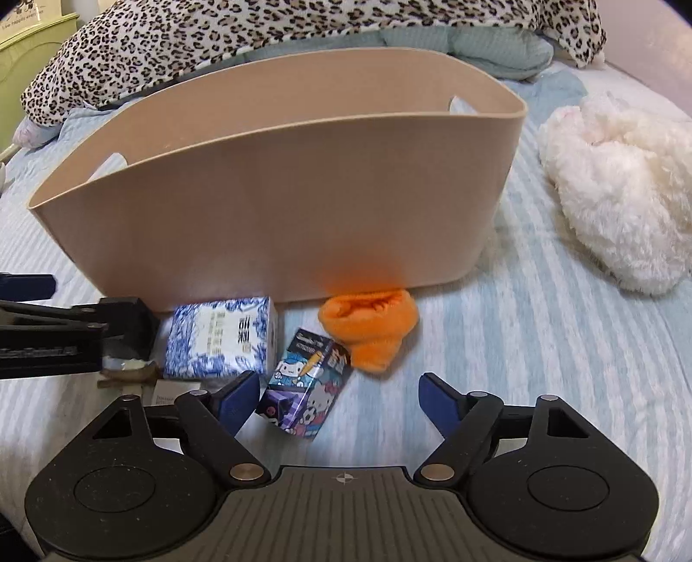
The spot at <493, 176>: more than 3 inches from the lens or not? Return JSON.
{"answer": true}

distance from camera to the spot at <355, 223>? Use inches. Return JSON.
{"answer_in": 5.8}

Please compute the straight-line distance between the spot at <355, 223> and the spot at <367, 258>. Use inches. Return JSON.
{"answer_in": 1.0}

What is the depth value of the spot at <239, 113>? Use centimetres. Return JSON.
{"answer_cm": 26.5}

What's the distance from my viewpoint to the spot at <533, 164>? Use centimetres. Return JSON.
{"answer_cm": 29.8}

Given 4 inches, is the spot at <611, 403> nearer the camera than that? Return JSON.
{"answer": false}

